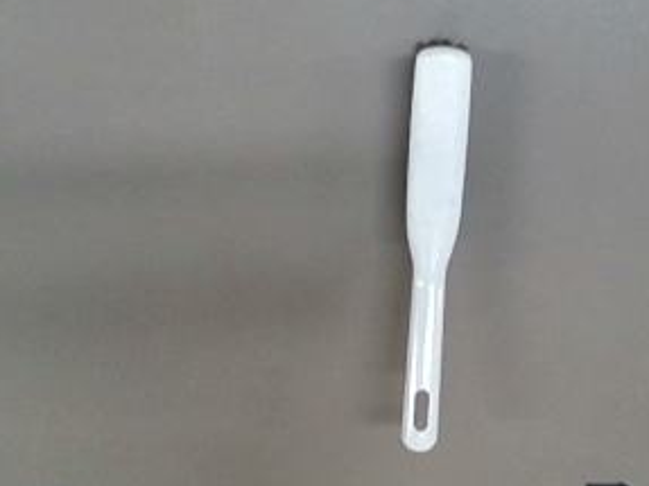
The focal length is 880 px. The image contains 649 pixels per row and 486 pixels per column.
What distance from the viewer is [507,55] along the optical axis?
61.6 centimetres

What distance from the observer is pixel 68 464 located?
733 mm

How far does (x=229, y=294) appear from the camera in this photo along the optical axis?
68.4cm

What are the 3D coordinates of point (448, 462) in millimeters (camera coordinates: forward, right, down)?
(702, 100, 173)

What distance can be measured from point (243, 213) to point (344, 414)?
7.03 inches

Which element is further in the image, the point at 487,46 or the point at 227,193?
the point at 227,193

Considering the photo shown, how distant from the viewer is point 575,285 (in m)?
0.656

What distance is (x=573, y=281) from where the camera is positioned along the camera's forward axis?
65.5 cm

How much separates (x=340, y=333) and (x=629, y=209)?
23.8 centimetres

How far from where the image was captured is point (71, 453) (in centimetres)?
73.0

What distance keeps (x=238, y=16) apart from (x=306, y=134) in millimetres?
98

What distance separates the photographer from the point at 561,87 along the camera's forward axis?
0.618 meters

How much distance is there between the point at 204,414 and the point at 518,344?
0.253 m

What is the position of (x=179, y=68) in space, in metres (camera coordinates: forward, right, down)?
(0.642, -0.105, -0.128)

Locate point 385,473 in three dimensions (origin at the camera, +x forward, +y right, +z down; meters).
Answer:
(0.710, 0.050, 0.183)

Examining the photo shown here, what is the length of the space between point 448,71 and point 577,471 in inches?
13.35

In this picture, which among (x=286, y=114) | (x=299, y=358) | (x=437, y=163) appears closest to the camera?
(x=437, y=163)

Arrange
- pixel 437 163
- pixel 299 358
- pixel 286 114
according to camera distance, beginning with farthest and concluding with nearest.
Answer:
pixel 299 358 → pixel 286 114 → pixel 437 163

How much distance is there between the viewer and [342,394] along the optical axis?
69.6cm

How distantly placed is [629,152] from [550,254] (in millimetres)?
95

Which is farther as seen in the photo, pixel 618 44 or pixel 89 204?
pixel 89 204

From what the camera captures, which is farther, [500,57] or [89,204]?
[89,204]

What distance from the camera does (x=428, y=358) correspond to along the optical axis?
622 millimetres
